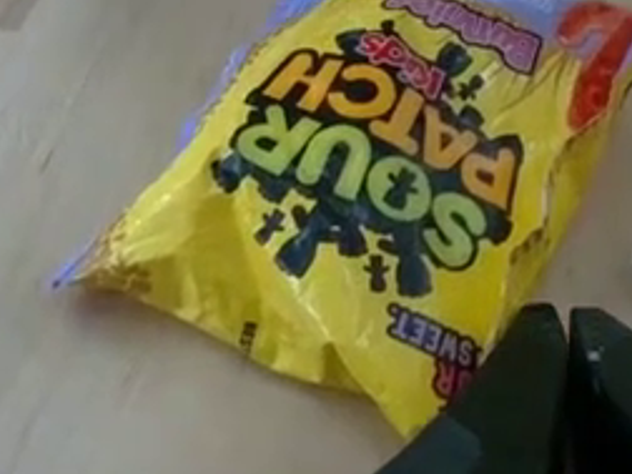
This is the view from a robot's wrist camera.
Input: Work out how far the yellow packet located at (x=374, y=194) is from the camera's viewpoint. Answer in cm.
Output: Approximately 10.3 centimeters.
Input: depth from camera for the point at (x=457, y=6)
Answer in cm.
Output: The point at (x=457, y=6) sits about 11.8 centimeters away.
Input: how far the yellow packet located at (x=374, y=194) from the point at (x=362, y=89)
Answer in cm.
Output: About 1.6 centimeters.
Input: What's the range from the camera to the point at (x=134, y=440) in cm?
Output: The camera is 10.8 centimeters from the point at (x=134, y=440).
